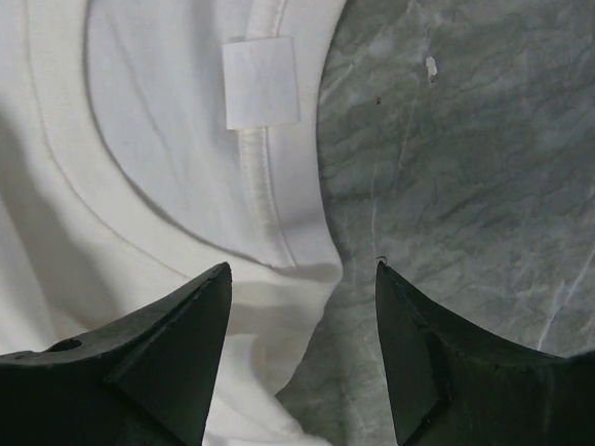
Find the real distance, not the image one, between the surface at (346, 345) and the surface at (49, 323).
a: 14.3 cm b: 7.9 cm c: 4.4 cm d: 25.8 cm
-> a
Find the real distance, not the image one, between the surface at (473, 138) and the surface at (427, 69).
a: 3.2 cm b: 4.6 cm
-> a
Find the real distance, not the image one, between the surface at (560, 305) and the surface at (21, 12).
a: 15.9 cm b: 25.2 cm
-> b
distance camera the surface at (473, 138)
a: 23.8 cm b: 15.0 cm
-> b
Which is closer: the surface at (346, 345), the surface at (434, 65)?
a: the surface at (346, 345) b: the surface at (434, 65)
-> b
what is distance of the surface at (560, 305) to the camera
a: 17.3 cm b: 10.8 cm c: 4.2 cm d: 6.8 cm
-> a
